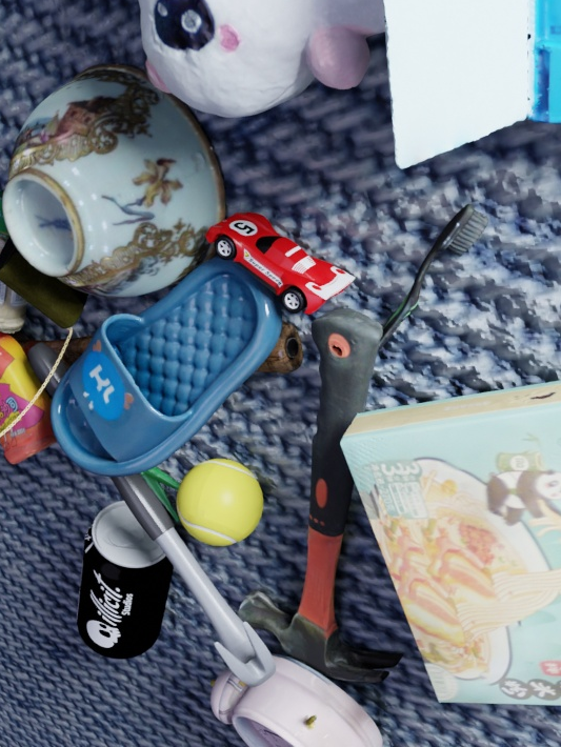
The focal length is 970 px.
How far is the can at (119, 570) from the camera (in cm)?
86.5
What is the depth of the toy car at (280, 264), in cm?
59.3
